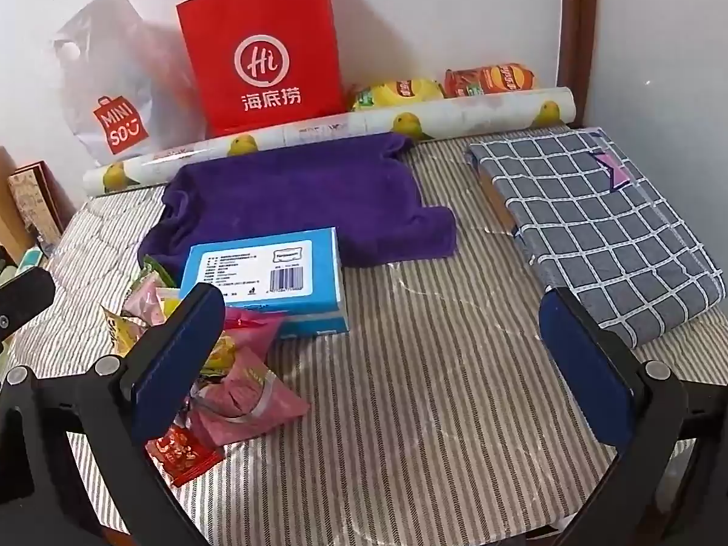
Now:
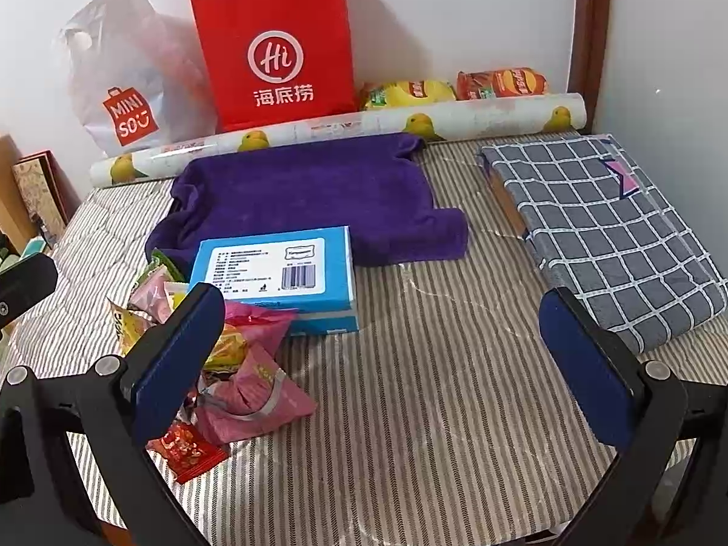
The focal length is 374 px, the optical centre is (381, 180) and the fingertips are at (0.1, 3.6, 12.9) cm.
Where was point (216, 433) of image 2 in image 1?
[210, 436]
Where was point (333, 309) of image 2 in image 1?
[321, 311]
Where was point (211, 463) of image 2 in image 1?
[206, 466]
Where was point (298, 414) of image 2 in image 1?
[290, 415]
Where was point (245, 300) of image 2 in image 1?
[234, 303]
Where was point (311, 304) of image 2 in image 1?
[299, 306]
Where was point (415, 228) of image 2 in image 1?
[403, 228]
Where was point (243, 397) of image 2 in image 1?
[233, 400]
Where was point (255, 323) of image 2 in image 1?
[244, 326]
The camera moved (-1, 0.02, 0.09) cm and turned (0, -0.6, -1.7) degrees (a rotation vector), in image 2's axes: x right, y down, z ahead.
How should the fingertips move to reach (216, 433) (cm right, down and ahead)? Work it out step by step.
Same point in image 1: (210, 436)
Lens distortion: too large to triangulate
Estimated depth ≈ 23.3 cm
Right of the camera ≈ -13.7 cm
Down from the camera ≈ 20.9 cm
Offset = (right, down, depth) − fingertips = (-13.7, 20.9, 23.3) − (0.1, 3.6, 12.9) = (-13.8, 17.3, 10.4) cm
Is that point where the fingertips would close? no
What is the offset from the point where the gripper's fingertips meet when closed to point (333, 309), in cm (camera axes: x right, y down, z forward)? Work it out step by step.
Same point in image 1: (321, 311)
Lens distortion: small
Corrected for the turn = (321, 311) rotated by (0, 0.6, 1.7) degrees = (321, 309)
Parallax in x = 321 − 333 = -12 px
Pixels from centre = 321 − 381 = -60 px
Depth = (focal length × move right − pixels from centre × move ahead) / parallax = (374 × (-1) − (-60) × 0.09) / (-12) = (-374 − (-5.4)) / (-12) = -368.6 / (-12) = 30.7 cm
Right of the camera ≈ -4.2 cm
Down from the camera ≈ 11.2 cm
Offset = (right, down, depth) − fingertips = (-4.2, 11.2, 30.7) − (0.1, 3.6, 12.9) = (-4.3, 7.6, 17.8) cm
Is that point where the fingertips would close? no
